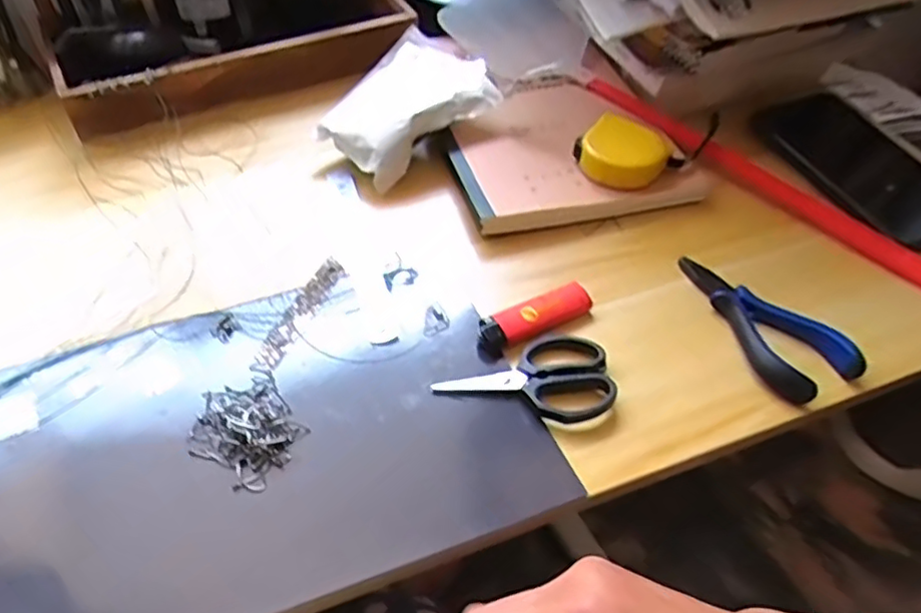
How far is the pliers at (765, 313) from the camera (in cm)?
39.1
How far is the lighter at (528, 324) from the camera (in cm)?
39.4
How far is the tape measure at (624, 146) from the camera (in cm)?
45.4
